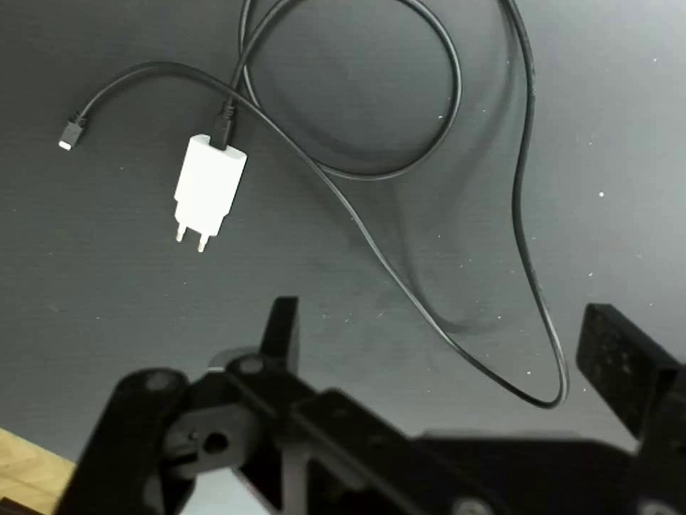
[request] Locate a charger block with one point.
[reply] 210,186
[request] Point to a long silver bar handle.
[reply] I can't see the long silver bar handle here.
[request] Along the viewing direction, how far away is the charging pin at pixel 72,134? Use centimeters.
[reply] Roughly 39.2cm from the viewpoint.
